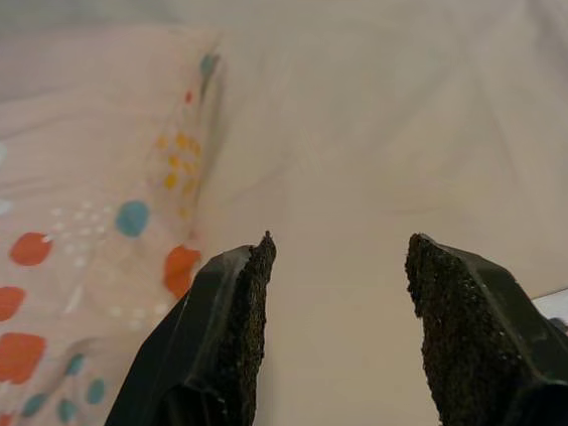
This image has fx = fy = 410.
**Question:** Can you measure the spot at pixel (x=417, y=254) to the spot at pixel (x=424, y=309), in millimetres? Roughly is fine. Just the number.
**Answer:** 15

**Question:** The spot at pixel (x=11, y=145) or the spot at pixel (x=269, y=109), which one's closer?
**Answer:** spot at pixel (x=11, y=145)

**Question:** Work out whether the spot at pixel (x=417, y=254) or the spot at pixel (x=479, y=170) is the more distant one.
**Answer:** spot at pixel (x=479, y=170)

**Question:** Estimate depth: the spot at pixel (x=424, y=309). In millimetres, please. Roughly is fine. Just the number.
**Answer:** 99

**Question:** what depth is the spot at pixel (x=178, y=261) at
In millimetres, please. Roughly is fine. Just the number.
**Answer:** 335

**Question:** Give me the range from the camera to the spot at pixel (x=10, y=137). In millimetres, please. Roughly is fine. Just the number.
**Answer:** 307

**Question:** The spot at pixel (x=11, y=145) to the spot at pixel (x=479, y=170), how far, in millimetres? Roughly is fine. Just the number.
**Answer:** 424

